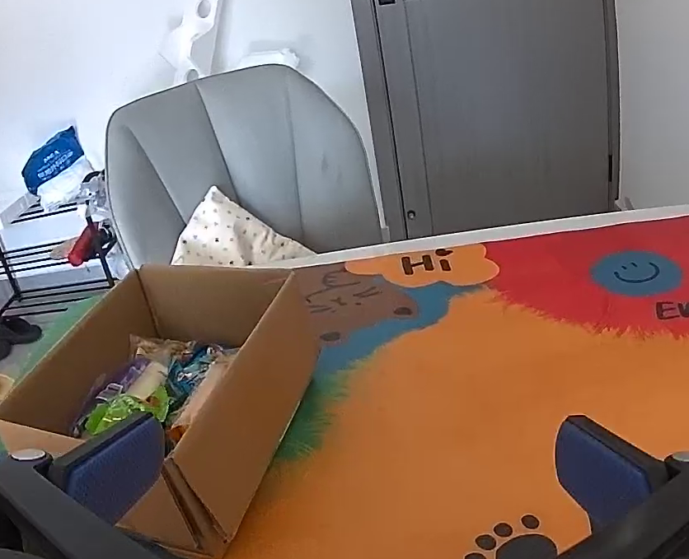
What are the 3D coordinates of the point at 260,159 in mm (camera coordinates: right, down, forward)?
(-152, -216, 1089)

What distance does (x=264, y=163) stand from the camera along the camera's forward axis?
43.01 inches

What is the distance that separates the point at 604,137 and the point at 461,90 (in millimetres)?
550

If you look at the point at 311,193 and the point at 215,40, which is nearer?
the point at 311,193

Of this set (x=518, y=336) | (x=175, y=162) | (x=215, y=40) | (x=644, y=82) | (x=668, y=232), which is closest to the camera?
(x=518, y=336)

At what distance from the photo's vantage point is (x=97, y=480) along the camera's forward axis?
10.5 cm

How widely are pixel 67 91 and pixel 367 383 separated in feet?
6.474

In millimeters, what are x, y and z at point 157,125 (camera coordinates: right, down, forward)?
(-323, -265, 1010)

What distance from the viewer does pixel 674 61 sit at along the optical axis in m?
1.441

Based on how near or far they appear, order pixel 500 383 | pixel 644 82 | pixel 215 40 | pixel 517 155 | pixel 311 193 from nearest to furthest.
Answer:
pixel 500 383
pixel 311 193
pixel 644 82
pixel 215 40
pixel 517 155

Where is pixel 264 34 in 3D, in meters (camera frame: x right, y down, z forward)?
(-0.262, -0.802, 1.896)

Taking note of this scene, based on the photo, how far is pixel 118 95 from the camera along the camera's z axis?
2.006 m

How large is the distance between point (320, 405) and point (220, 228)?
23.71 inches

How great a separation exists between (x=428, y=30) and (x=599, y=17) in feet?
1.940

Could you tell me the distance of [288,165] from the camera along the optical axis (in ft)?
3.616

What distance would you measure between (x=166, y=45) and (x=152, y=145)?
1038 millimetres

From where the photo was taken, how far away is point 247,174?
1090mm

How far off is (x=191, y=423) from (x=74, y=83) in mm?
2034

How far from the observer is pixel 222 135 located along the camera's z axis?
1.071 m

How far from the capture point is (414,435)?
42.9cm

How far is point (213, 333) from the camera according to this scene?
51.4cm

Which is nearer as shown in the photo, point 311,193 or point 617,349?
point 617,349

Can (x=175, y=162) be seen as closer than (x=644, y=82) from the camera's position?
Yes
